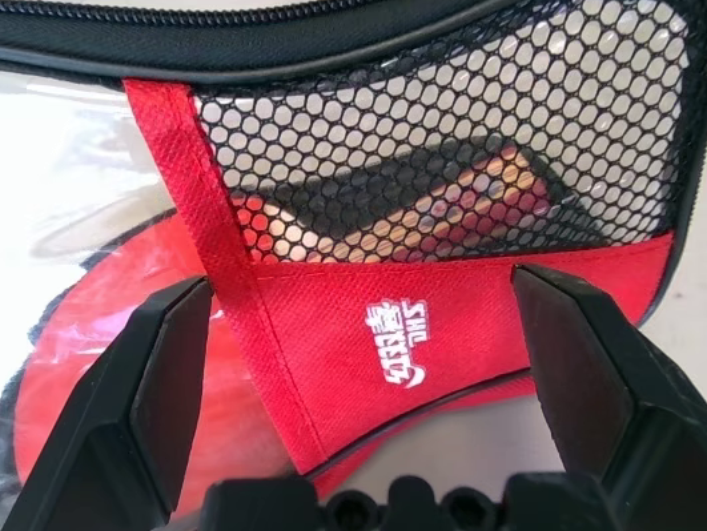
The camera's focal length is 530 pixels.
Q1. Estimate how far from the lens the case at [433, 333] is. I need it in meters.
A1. Somewhere near 0.148 m.

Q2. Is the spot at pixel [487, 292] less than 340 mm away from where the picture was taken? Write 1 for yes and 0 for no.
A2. 1

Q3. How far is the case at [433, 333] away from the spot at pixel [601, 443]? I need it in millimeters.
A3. Approximately 67 mm.

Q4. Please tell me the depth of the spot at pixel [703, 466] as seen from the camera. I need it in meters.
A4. Approximately 0.071 m.

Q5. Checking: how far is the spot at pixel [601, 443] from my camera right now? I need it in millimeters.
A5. Its depth is about 83 mm.

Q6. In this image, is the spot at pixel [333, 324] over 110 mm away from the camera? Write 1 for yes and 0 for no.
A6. 1

